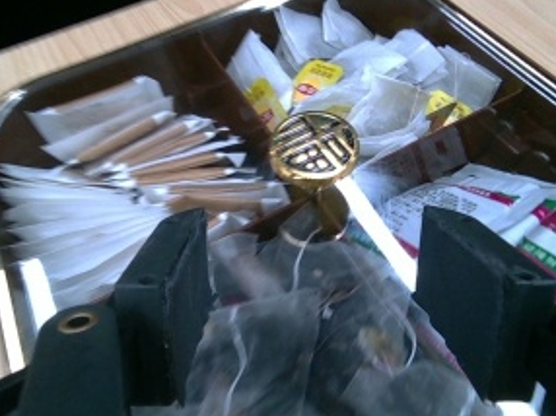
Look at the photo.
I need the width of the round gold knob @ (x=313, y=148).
0.032 m
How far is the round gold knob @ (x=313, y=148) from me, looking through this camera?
0.156 m
